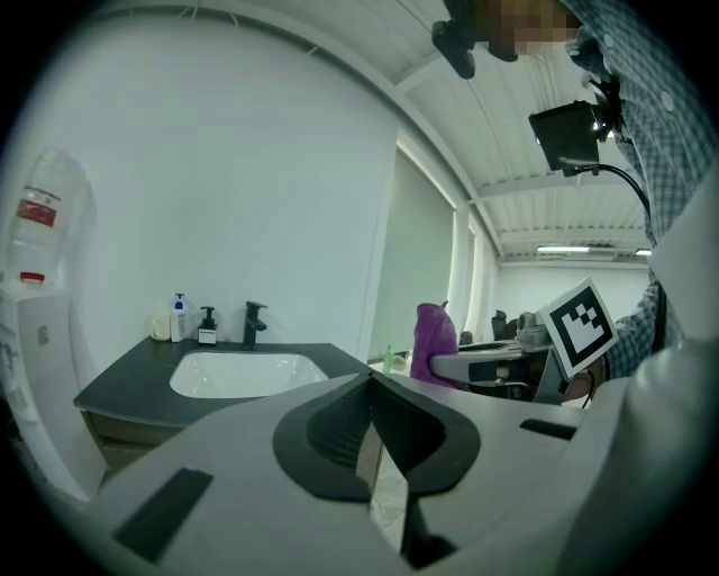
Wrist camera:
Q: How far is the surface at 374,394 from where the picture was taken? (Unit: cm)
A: Its depth is about 9.7 cm.
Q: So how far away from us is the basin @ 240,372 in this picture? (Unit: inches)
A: The depth is 19.2 in.
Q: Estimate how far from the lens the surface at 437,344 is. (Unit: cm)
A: Maybe 18.5 cm.
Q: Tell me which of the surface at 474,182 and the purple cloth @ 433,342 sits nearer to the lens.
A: The purple cloth @ 433,342, I think.
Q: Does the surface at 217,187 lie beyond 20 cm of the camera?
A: Yes.
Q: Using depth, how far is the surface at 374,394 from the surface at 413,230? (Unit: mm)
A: Somewhere around 1795 mm.
